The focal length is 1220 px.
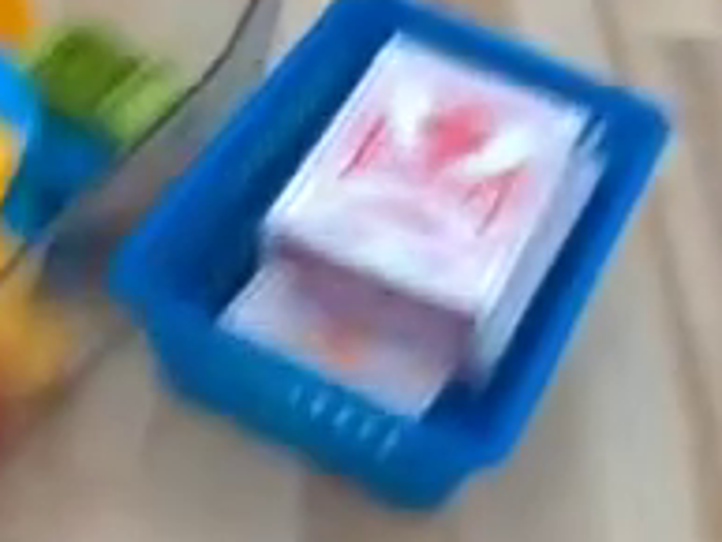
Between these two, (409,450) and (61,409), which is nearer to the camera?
(409,450)

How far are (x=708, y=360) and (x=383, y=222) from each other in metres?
0.132

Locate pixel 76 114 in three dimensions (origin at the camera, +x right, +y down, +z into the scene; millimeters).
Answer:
(-92, -50, 401)

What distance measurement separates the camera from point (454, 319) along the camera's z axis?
32.4 cm

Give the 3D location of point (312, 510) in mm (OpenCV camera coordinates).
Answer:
(-14, 69, 342)

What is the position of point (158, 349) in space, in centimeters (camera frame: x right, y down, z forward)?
(-5.6, 2.2, 33.6)

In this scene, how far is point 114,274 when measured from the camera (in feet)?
1.040

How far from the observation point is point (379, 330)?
0.340 m

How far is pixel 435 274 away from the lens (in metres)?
0.327

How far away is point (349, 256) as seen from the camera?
327 millimetres

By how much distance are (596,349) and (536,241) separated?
67mm

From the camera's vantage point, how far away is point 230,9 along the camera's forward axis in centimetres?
48.2

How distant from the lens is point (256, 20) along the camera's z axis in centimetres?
47.3

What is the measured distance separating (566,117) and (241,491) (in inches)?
5.87

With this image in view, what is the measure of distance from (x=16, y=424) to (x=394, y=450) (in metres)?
0.110

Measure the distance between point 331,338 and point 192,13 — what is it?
186mm

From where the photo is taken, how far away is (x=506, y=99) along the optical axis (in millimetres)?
378

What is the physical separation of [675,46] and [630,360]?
0.169 meters

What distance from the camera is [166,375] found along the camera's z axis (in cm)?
35.5
